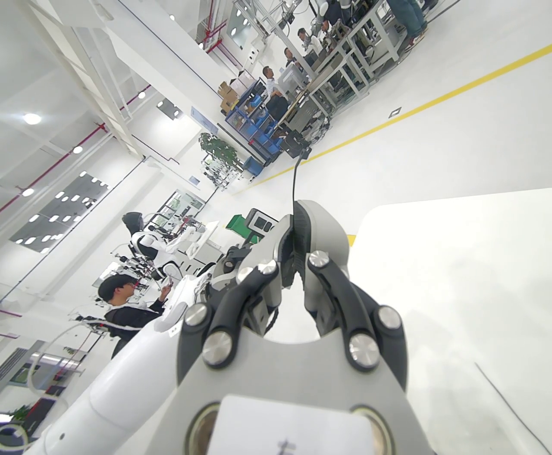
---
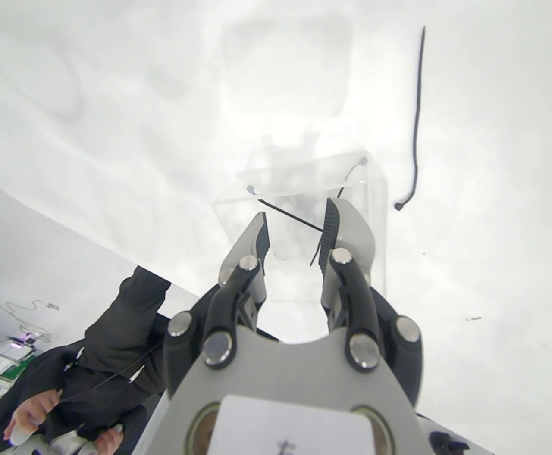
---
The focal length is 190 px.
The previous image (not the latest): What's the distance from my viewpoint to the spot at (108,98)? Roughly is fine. 4.8 metres.
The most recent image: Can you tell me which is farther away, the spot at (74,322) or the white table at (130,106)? The spot at (74,322).
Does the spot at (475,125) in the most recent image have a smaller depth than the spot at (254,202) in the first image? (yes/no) Yes.
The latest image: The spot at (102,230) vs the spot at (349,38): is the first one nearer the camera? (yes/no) No.
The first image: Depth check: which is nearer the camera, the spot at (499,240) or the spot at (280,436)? The spot at (280,436).
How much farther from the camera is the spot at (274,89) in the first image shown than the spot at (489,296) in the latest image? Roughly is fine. 3.9 metres.
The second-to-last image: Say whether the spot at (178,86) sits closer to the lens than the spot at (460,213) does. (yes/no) No.
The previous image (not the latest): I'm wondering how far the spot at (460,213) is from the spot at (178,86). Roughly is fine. 5.6 metres.
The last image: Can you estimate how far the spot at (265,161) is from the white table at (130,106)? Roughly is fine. 0.1 metres.
